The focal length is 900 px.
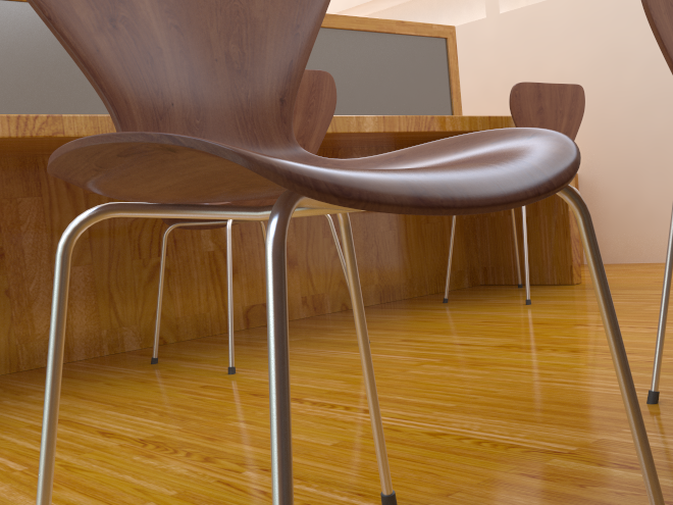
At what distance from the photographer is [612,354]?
0.72m

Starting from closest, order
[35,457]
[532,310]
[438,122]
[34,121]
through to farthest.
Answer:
1. [35,457]
2. [34,121]
3. [532,310]
4. [438,122]

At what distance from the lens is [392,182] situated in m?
0.56

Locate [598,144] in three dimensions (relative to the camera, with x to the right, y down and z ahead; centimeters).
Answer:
(116, -48, 398)

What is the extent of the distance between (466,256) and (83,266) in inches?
61.4

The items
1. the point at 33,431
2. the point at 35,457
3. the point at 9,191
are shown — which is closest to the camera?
the point at 35,457

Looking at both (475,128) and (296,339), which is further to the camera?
(475,128)

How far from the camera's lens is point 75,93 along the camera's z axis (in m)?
2.59

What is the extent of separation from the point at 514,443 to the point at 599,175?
2.98 metres

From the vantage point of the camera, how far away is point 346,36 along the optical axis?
323 cm

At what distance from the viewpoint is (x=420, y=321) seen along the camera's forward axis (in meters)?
2.63

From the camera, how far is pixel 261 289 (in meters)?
2.91

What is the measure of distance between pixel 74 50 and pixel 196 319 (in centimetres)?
204

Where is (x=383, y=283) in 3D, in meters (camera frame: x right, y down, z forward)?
(0.17, 0.11, 3.25)

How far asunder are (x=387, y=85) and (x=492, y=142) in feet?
8.53

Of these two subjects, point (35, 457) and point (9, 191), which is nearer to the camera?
point (35, 457)

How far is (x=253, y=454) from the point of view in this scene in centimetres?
132

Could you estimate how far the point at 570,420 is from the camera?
4.31ft

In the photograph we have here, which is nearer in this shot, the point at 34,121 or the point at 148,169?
the point at 148,169

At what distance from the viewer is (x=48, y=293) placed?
2.47m

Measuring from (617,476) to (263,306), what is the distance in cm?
196

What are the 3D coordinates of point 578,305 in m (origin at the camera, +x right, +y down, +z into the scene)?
(0.72, 0.16, 2.64)

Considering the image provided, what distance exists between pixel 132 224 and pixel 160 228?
0.09 meters
